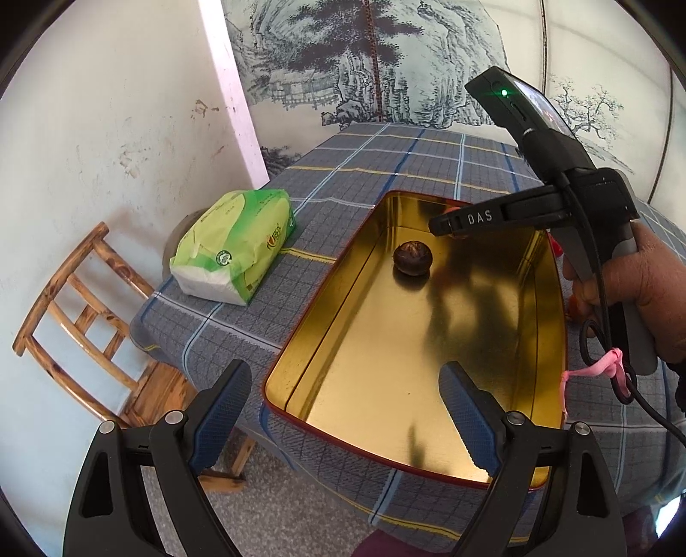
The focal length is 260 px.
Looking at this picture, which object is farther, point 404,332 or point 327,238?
point 327,238

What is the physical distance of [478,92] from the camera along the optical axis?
0.365ft

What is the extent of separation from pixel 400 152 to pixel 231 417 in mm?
513

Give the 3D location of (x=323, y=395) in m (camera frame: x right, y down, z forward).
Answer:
(-0.015, 0.077, 0.182)

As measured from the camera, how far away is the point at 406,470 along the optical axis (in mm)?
104

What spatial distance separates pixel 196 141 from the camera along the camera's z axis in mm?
712

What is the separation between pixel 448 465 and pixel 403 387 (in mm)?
67

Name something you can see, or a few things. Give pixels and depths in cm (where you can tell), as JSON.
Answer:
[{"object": "gold metal tin", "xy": [326, 300], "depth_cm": 19.4}, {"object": "green tissue pack", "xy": [234, 244], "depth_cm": 23.3}, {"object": "wooden chair", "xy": [86, 317]}, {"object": "dark brown round fruit", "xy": [413, 256], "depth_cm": 23.1}]

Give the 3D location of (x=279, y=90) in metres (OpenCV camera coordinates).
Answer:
(-0.217, -0.677, 0.682)

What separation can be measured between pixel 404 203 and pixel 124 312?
0.851m

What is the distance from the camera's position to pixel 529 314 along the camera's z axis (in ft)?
0.652

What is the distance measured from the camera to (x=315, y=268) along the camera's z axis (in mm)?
268

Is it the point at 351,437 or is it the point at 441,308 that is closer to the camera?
the point at 351,437

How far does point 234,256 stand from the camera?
0.233 m

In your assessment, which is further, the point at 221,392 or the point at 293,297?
the point at 293,297

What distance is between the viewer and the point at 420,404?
16.9 centimetres

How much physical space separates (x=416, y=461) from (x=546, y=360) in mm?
120

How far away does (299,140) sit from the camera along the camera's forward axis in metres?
0.828
